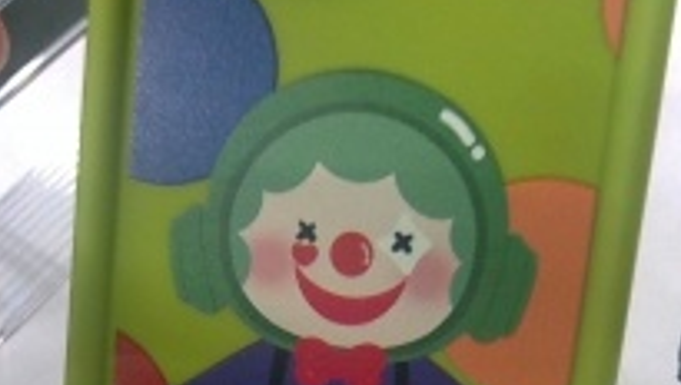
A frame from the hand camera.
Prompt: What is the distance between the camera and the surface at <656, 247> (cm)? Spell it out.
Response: Nineteen centimetres

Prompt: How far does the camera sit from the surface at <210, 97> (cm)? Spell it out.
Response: Eight centimetres

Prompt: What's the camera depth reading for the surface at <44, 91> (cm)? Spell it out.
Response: Forty-three centimetres

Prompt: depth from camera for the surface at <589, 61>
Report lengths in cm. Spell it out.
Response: Eight centimetres

